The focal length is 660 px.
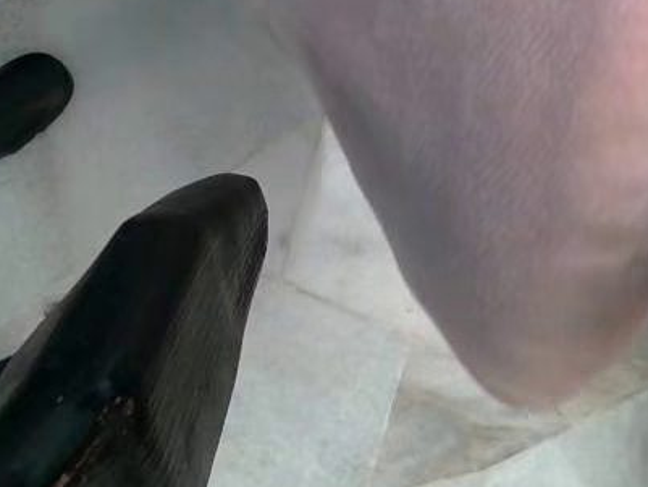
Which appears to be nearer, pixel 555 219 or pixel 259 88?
pixel 555 219

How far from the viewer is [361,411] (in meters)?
0.67

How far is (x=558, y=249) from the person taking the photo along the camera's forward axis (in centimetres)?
7.5

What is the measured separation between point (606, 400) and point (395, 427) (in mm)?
237

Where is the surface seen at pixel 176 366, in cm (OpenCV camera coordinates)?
(-1.4, 1.2, 6.7)

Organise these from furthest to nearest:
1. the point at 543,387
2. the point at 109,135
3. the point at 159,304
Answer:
the point at 109,135 > the point at 543,387 > the point at 159,304

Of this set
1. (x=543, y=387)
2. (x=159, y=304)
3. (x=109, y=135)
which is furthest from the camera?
(x=109, y=135)

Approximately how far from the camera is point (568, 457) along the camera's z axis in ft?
2.28

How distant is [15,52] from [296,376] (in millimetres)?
406

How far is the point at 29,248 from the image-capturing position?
24.68 inches

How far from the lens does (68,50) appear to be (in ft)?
2.05

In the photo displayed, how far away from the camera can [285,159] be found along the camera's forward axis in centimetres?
65.3

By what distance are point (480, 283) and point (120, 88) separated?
0.62 meters

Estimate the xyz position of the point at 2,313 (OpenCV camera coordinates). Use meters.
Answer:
(-0.292, 0.061, 0.625)

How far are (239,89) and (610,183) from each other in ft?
1.99

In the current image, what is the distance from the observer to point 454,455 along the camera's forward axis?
67.9 cm

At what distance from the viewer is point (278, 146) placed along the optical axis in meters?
0.65

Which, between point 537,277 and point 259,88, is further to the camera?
point 259,88

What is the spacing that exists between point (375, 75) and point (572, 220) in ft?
0.09

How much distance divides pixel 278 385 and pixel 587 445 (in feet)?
1.10

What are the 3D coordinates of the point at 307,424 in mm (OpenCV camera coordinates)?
(-15, 174, 657)

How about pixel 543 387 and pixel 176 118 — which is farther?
pixel 176 118

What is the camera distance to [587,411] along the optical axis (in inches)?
27.55
